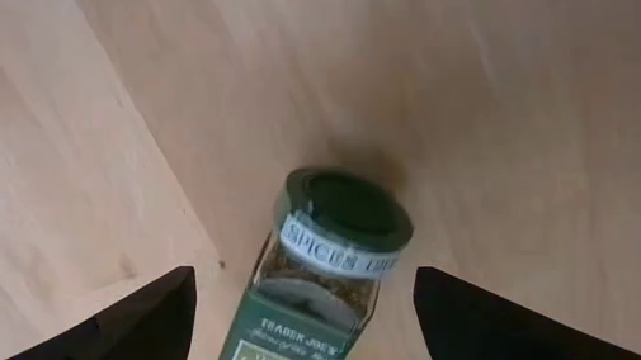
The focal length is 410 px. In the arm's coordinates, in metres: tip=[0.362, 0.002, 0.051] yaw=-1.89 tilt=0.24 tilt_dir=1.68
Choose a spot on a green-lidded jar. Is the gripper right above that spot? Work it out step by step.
Green-lidded jar: at (340, 233)
Where the gripper would land: (314, 264)
Offset right in the image ≈ 0.007 m
Offset up in the image ≈ 0.010 m
Image right, in the arm's axes = (cos(yaw), sin(yaw)) = (cos(-1.89), sin(-1.89)) = (-0.314, -0.949)
Image up, in the arm's axes = (-sin(yaw), cos(yaw)) = (0.949, -0.314)
Move = offset right × image right + offset up × image up = 0.007 × (-0.314, -0.949) + 0.010 × (0.949, -0.314) = (0.007, -0.010) m
New position = tip + move = (0.362, 0.002) + (0.007, -0.010) = (0.369, -0.008) m
Length of the move = √(0.007² + (-0.010)²) = 0.012 m
Lined up (within 0.02 m)? 0.012 < 0.02, so yes
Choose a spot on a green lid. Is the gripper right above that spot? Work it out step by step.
Green lid: at (352, 212)
Where the gripper would land: (314, 264)
Offset right in the image ≈ 0.010 m
Offset up in the image ≈ 0.012 m
Image right, in the arm's axes = (cos(yaw), sin(yaw)) = (cos(-1.89), sin(-1.89)) = (-0.314, -0.949)
Image up, in the arm's axes = (-sin(yaw), cos(yaw)) = (0.949, -0.314)
Move = offset right × image right + offset up × image up = 0.010 × (-0.314, -0.949) + 0.012 × (0.949, -0.314) = (0.008, -0.013) m
New position = tip + move = (0.362, 0.002) + (0.008, -0.013) = (0.370, -0.011) m
Length of the move = √(0.008² + (-0.013)²) = 0.015 m
Lined up (within 0.02 m)? 0.015 < 0.02, so yes
